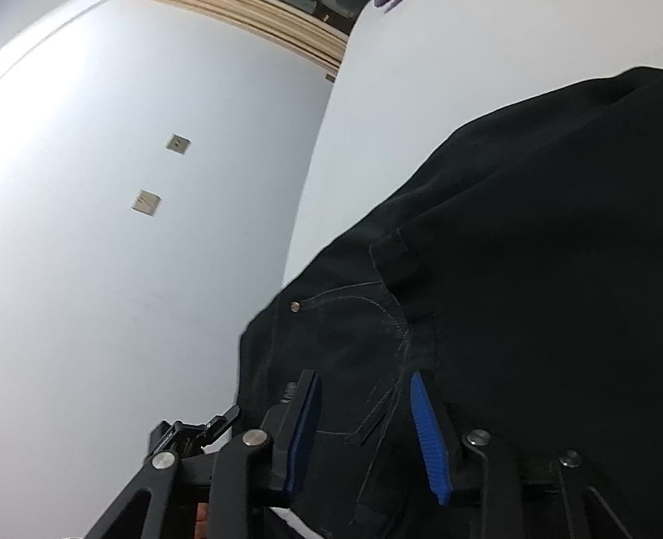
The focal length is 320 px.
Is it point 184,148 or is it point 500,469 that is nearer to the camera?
point 500,469

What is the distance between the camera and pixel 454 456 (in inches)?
2.65

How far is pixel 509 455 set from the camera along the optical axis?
0.210 ft

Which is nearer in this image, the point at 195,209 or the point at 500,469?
the point at 500,469

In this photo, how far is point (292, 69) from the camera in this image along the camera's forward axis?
1612mm

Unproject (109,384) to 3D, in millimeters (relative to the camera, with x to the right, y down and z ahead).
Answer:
(-749, 360, 811)

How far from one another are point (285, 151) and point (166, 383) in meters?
1.109

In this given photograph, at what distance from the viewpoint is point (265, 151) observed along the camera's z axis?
53.59 inches

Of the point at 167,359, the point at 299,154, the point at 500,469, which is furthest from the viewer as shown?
the point at 299,154

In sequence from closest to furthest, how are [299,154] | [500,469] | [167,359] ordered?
[500,469], [167,359], [299,154]

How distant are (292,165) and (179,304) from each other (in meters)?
0.802

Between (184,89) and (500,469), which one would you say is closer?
(500,469)

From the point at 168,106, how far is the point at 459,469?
5.094 feet

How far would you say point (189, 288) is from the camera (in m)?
1.044

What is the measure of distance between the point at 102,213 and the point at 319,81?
1.420 metres

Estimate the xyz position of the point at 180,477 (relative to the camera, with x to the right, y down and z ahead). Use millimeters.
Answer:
(-41, 52, 63)

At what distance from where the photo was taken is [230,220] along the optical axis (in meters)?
1.190

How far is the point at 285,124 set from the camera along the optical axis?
1469 mm

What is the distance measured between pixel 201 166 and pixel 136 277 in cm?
51.3

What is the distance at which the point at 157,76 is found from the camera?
1.150 m

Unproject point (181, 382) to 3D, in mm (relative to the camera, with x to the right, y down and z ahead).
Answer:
(-521, 374, 950)

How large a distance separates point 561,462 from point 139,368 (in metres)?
1.122

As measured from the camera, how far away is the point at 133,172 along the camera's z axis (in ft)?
3.336
